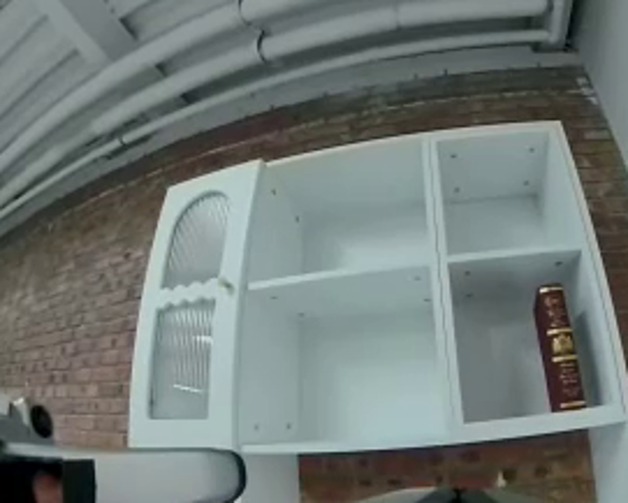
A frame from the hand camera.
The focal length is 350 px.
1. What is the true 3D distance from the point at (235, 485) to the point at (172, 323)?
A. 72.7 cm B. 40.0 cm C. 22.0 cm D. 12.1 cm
A
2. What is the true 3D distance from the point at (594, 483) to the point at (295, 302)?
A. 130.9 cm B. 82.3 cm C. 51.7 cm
B
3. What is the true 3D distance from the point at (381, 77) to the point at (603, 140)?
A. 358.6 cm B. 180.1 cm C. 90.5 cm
C
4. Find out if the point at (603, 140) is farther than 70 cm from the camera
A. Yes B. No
A
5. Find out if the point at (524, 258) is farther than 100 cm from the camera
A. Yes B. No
B
